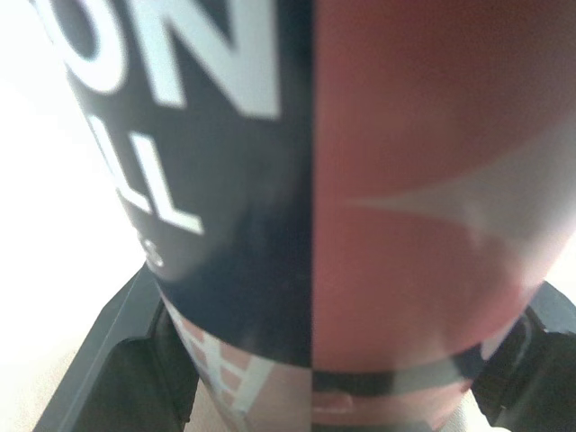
the tube at (359, 181) / the surface at (535, 382) distance (cm):
5.2
the tube at (359, 181) distance from viewpoint (cm):
3.8
distance from the surface at (535, 30) to the surface at (131, 108) (cm):
4.2
the surface at (344, 188) distance to camera (cm):
3.9
the surface at (542, 296) depth value (cm):
6.2
